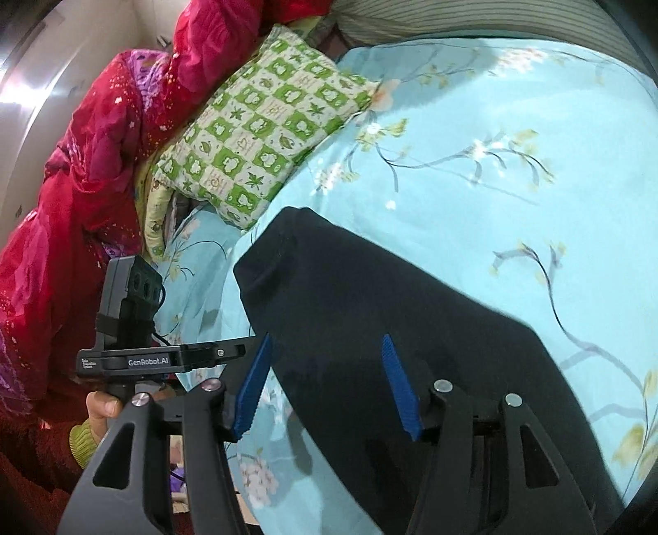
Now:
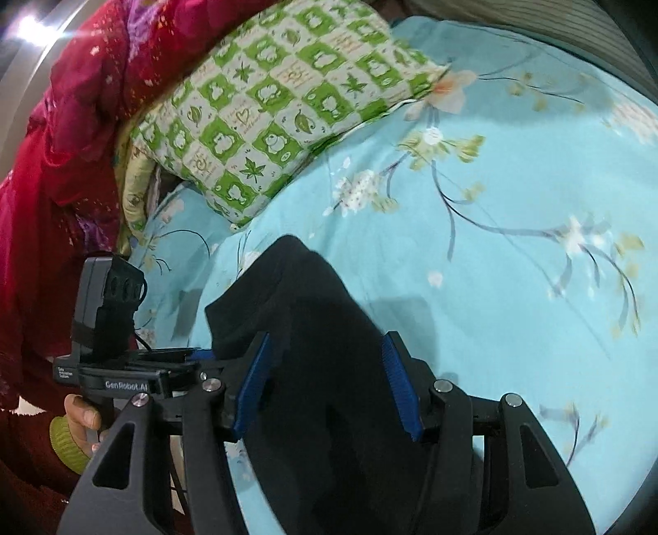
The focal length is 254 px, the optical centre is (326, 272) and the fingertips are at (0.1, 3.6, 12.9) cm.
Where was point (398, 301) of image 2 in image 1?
[369, 226]
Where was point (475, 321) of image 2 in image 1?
[423, 217]
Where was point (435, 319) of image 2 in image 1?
[395, 226]
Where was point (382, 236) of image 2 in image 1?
[352, 195]
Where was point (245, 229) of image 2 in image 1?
[254, 228]
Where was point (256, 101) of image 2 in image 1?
[250, 132]
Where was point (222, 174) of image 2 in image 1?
[232, 187]
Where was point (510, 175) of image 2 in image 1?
[428, 133]
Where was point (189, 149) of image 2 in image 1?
[204, 172]
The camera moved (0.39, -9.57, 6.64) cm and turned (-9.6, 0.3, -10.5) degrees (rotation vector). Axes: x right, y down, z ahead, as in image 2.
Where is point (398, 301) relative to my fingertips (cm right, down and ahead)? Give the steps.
Same point in image 1: (369, 226)
Lens distortion: small
Corrected for the turn = (369, 226) rotated by (9.6, -0.3, 10.5) degrees = (381, 190)
Shift in y = 190 − 301 = -111 px
Pixels from centre = 190 − 272 = -82 px
Depth = (focal length × move down − pixels from centre × move ahead) ÷ shift = (254 × (-9.57) − (-82) × 6.64) ÷ (-111) = (-2430.78 − (-544.48)) ÷ (-111) = -1886.3 ÷ (-111) = 17.0 cm
Right of the camera ≈ 5.0 cm
Down from the camera ≈ 2.0 cm
Offset = (right, down, depth) − fingertips = (5.0, 2.0, 17.0) − (0.1, 3.6, 12.9) = (4.9, -1.6, 4.1) cm
Between the fingers? no
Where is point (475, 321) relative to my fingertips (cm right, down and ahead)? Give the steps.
Same point in image 1: (423, 217)
Lens distortion: too large to triangulate
Depth ≈ 13.2 cm
Right of the camera ≈ 9.0 cm
Down from the camera ≈ 2.9 cm
Offset = (right, down, depth) − fingertips = (9.0, 2.9, 13.2) − (0.1, 3.6, 12.9) = (8.9, -0.7, 0.3) cm
Between the fingers? no
